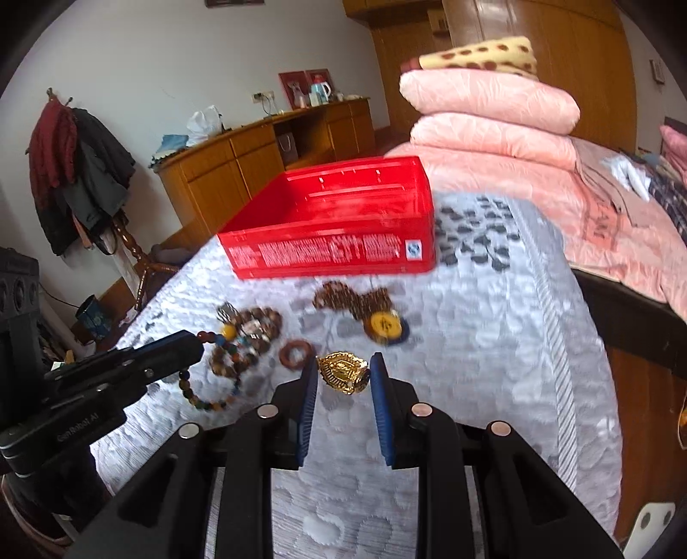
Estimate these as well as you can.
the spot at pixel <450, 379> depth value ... 0.174 m
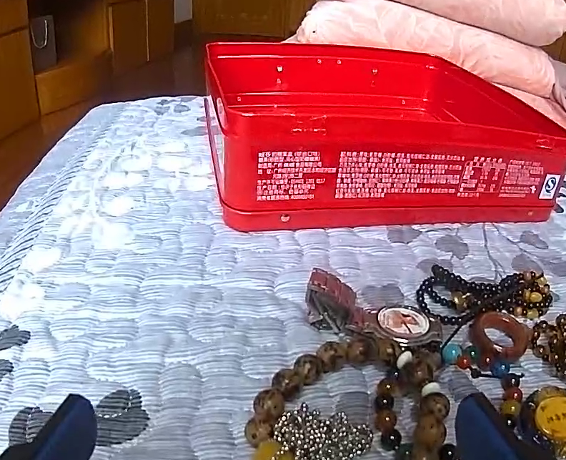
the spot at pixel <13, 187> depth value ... 1.231 m
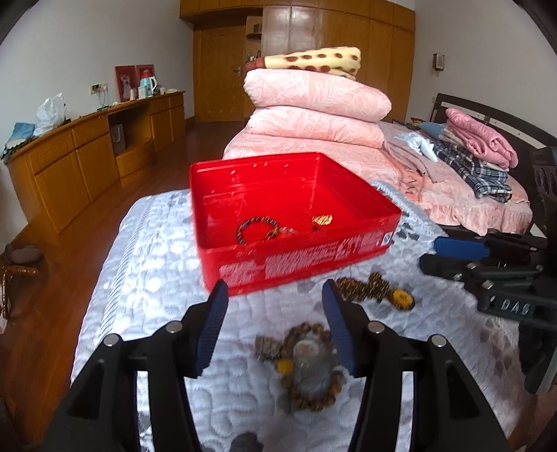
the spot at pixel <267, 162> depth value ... 0.394 m
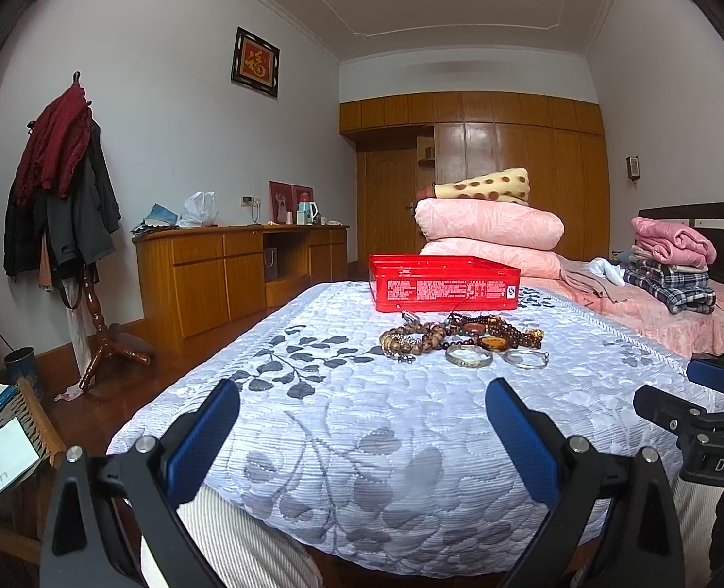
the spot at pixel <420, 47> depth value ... 3.104 m
